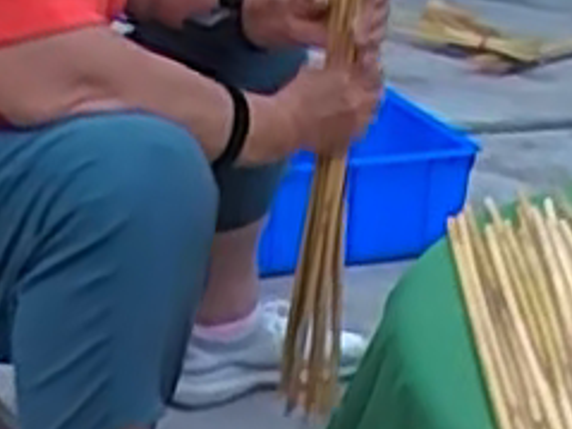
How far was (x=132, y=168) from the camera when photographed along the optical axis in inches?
44.41

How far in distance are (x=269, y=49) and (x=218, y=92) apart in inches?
10.36

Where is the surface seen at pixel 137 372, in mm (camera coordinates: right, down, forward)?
(-114, 123, 1145)

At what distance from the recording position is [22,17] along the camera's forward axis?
1.16 m

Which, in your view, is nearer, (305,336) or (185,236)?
(185,236)

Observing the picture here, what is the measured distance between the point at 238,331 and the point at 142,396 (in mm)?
544

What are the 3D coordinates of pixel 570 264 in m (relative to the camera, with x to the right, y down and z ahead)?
(0.309, 0.055, 1.551)

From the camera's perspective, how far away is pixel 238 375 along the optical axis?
1.71 metres

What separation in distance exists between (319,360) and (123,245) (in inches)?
25.15

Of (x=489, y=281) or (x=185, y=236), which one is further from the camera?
(x=489, y=281)

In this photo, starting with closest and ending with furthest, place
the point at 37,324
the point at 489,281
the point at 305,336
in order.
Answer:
the point at 37,324 → the point at 489,281 → the point at 305,336

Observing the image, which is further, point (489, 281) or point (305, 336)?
point (305, 336)

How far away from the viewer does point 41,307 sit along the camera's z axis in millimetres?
1125

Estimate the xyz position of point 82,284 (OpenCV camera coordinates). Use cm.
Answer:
(-15.2, 5.3, 112.0)

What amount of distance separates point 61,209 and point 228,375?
624 mm

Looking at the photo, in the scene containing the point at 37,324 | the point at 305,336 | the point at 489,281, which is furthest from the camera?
the point at 305,336

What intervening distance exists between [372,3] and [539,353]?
1.223 feet

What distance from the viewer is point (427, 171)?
215.5cm

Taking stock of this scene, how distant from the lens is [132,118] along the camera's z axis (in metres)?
1.13

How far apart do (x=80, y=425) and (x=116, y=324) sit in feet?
0.29

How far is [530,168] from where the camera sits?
2776 mm

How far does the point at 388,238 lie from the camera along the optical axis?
2144 mm

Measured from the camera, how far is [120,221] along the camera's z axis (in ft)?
3.69
